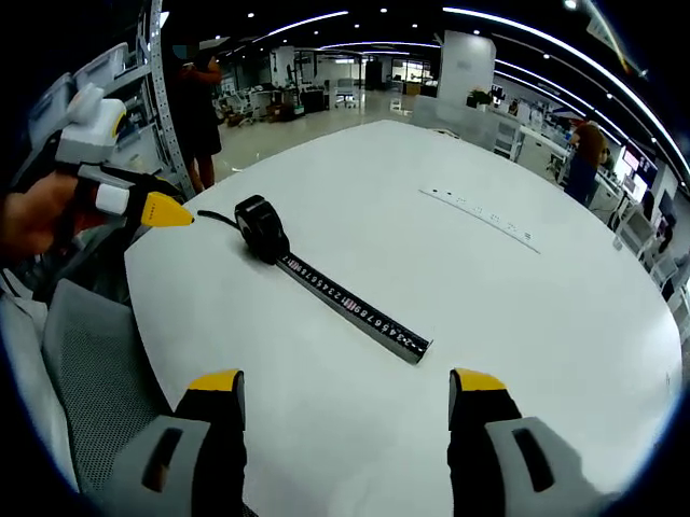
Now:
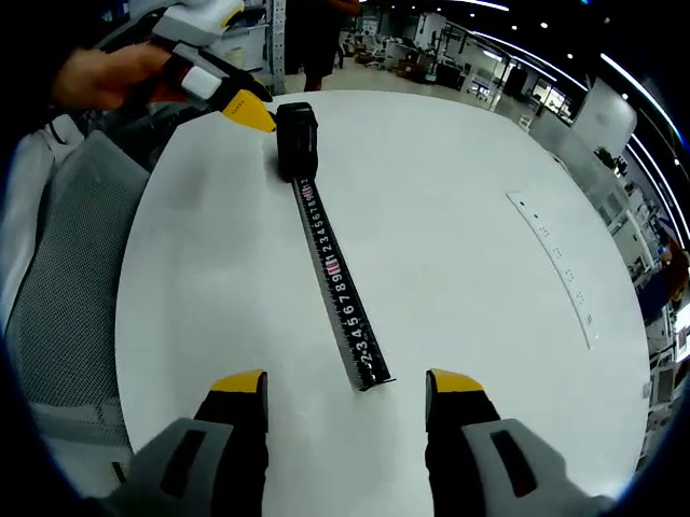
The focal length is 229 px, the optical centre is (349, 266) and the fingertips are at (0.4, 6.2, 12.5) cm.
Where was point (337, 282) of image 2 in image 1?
[360, 311]
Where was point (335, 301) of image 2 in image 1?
[367, 322]
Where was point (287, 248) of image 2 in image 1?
[308, 310]
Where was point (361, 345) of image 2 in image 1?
[400, 336]
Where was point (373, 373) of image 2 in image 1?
[418, 348]
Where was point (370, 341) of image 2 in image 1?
[403, 331]
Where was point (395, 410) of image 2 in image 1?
[446, 362]
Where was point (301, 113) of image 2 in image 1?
[259, 208]
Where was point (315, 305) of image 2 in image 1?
[354, 333]
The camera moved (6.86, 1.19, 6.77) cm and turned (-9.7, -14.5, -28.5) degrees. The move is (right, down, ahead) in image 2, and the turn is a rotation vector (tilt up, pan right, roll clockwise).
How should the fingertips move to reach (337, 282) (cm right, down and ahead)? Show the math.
In image 1: (360, 311)
Lens distortion: small
With the camera's turn undone = (360, 311) rotated by (9.7, 14.5, 28.5) degrees = (403, 288)
Shift in x = 403 - 337 = 66 px
Pixels from centre = 403 - 349 = 54 px
Depth = (focal length * move right - pixels from centre * move ahead) / shift = (229 * 6.86 - 54 * 6.77) / 66 = (1570.94 - 365.58) / 66 = 1205.36 / 66 = 18.3 cm
Right of the camera = (x - centre x) * depth / focal length = (337 - 349) * 18.3 / 229 = -1.0 cm
Down from the camera = (y - centre y) * depth / focal length = (282 - 266) * 18.3 / 229 = 1.3 cm
Offset = (right, down, depth) - fingertips = (-1.0, 1.3, 18.3) - (0.4, 6.2, 12.5) = (-1.4, -4.9, 5.8) cm
Would the fingertips close on that exact spot? no
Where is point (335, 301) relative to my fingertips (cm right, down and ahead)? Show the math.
In image 1: (367, 322)
Lens distortion: small
With the camera's turn undone = (367, 322) rotated by (9.7, 14.5, 28.5) degrees = (404, 301)
Shift in x = 404 - 335 = 69 px
Pixels from centre = 404 - 349 = 55 px
Depth = (focal length * move right - pixels from centre * move ahead) / shift = (229 * 6.86 - 55 * 6.77) / 69 = (1570.94 - 372.35) / 69 = 1198.59 / 69 = 17.4 cm
Right of the camera = (x - centre x) * depth / focal length = (335 - 349) * 17.4 / 229 = -1.1 cm
Down from the camera = (y - centre y) * depth / focal length = (301 - 266) * 17.4 / 229 = 2.7 cm
Offset = (right, down, depth) - fingertips = (-1.1, 2.7, 17.4) - (0.4, 6.2, 12.5) = (-1.5, -3.5, 4.9) cm
Would the fingertips close on that exact spot? no
